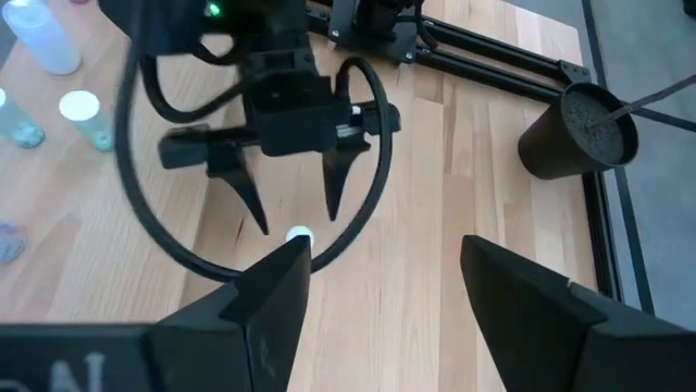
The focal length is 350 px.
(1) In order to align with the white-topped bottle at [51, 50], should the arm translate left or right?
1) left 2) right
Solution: 1)
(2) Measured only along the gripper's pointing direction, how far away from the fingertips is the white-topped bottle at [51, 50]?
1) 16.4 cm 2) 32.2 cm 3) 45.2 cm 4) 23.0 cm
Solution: 4)
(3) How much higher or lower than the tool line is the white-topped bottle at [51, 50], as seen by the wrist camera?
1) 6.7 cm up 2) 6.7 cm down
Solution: 1)
